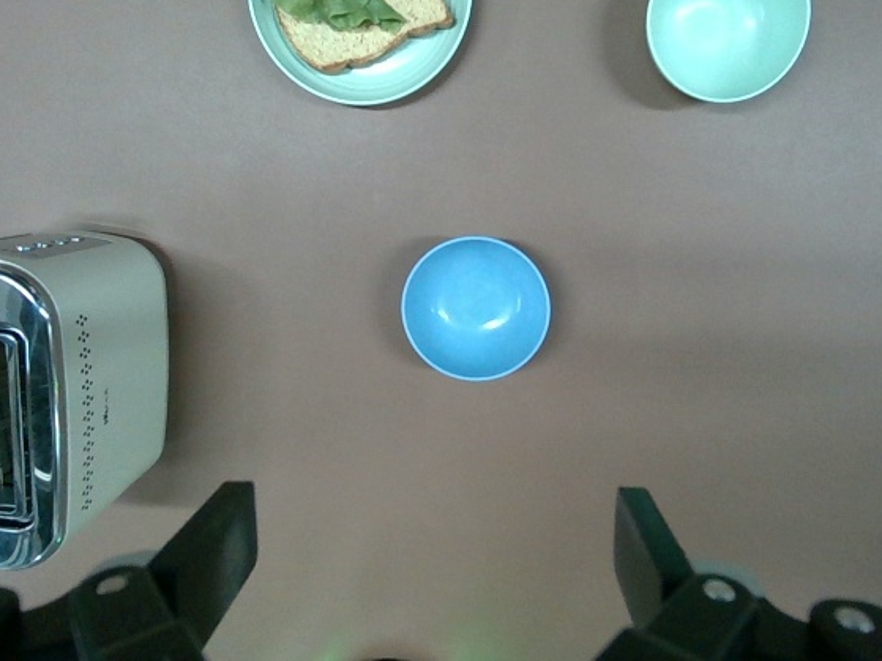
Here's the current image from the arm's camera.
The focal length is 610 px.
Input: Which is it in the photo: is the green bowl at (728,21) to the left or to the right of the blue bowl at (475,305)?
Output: Right
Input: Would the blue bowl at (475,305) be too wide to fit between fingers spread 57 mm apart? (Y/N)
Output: Y
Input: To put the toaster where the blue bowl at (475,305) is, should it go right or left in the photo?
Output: Right
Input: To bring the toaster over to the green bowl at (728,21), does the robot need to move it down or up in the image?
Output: Up
